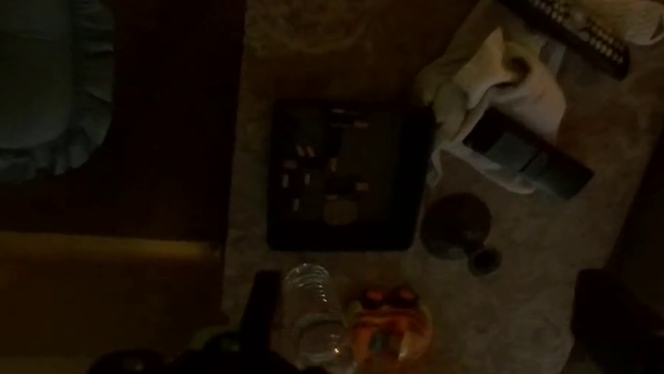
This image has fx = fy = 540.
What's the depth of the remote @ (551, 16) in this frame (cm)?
Approx. 56.1 centimetres.

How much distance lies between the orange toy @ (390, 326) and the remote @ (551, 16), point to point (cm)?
Approx. 40.6 centimetres.

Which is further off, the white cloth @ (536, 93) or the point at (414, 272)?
The point at (414, 272).

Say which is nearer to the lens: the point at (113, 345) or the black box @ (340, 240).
The black box @ (340, 240).

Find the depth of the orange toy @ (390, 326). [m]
Approx. 0.699 metres.

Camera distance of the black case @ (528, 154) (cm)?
Approx. 62.9 centimetres.

